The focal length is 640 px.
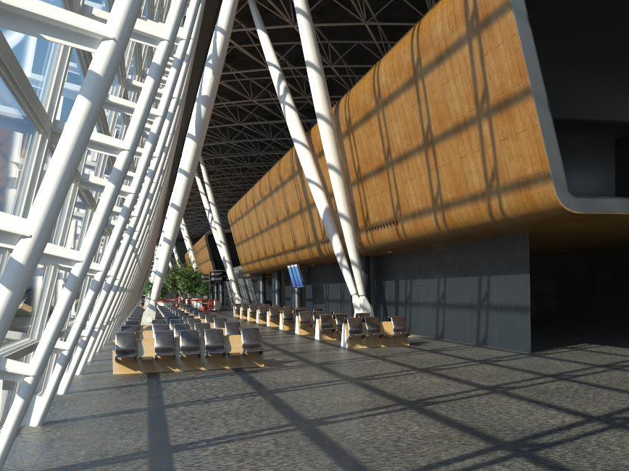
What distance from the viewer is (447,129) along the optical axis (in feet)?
50.5

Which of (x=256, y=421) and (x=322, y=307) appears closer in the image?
(x=256, y=421)

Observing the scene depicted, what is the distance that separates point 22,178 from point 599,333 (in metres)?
20.6

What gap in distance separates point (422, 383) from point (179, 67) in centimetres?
652

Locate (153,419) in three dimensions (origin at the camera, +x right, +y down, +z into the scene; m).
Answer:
(-2.16, 2.48, 8.38)

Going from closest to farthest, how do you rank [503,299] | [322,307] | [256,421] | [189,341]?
[256,421]
[189,341]
[503,299]
[322,307]

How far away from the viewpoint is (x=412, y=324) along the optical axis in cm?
2289

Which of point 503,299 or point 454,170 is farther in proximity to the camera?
point 503,299

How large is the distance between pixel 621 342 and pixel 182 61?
48.9ft

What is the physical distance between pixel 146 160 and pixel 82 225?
2.52 m

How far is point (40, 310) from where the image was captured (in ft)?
26.6

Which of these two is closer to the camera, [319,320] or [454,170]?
[454,170]

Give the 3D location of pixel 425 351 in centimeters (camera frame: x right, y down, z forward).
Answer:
(294, 308, 1677)

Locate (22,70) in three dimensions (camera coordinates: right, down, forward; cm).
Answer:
(-203, -114, 457)

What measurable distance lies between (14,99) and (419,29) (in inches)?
494

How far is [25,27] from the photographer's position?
3433 mm

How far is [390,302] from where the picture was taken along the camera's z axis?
985 inches

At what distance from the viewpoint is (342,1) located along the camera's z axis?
3688 cm

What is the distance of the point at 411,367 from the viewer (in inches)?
525

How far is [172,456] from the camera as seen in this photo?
644cm

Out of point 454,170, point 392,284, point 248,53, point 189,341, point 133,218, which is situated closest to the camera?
point 133,218

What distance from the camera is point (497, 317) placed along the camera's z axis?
17386 millimetres

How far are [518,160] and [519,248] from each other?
4096mm
